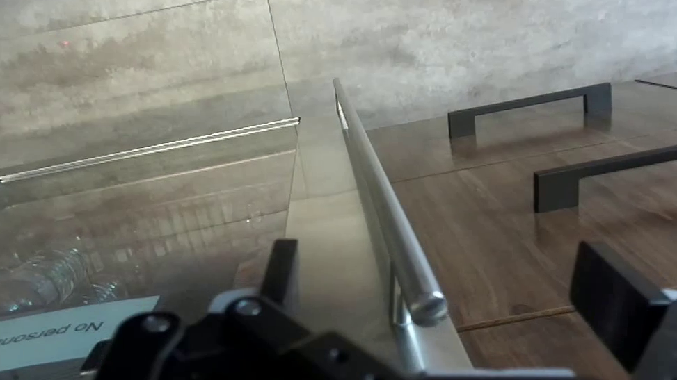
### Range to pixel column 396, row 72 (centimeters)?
90.2 cm

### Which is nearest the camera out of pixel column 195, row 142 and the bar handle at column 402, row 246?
the bar handle at column 402, row 246

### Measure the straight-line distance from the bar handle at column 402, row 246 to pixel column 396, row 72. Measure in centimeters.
74.3 cm

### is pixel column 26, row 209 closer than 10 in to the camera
no

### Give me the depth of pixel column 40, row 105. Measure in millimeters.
887 mm

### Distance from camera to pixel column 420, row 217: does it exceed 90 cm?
no

